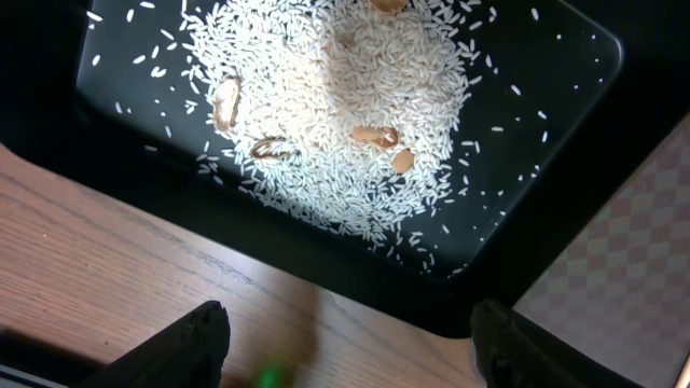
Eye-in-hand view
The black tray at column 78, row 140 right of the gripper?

no

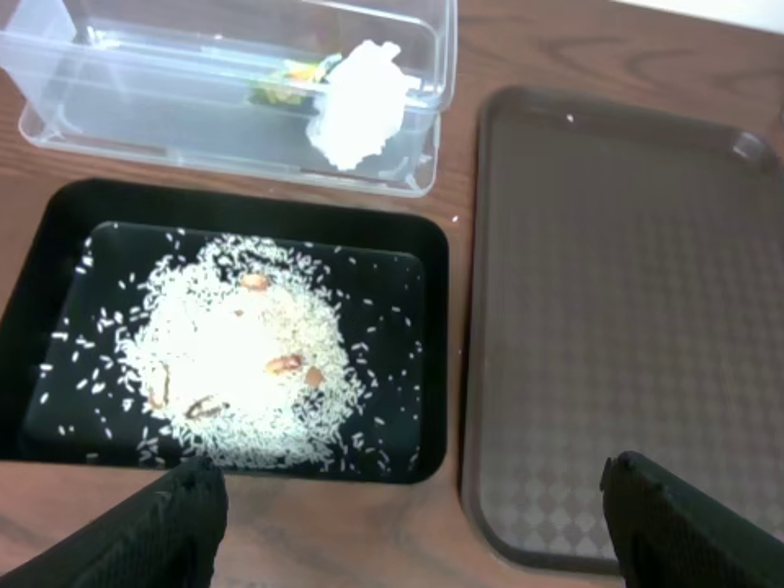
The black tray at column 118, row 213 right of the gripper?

no

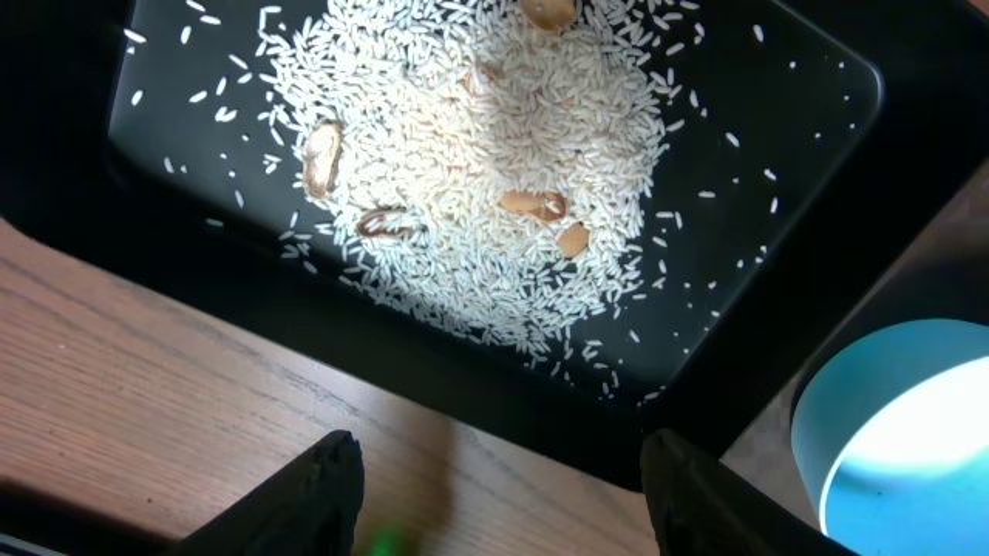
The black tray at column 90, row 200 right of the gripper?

no

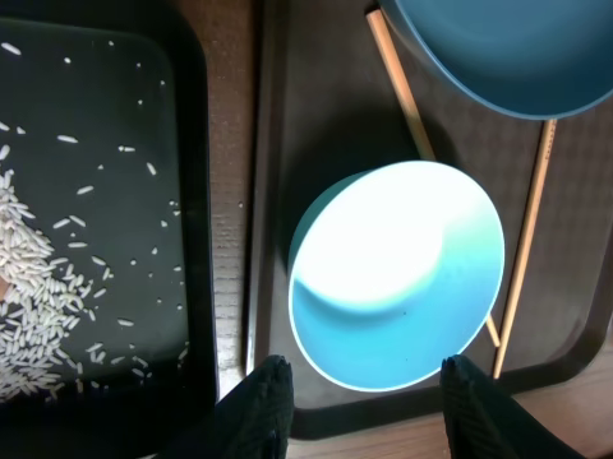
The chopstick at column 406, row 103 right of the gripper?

yes

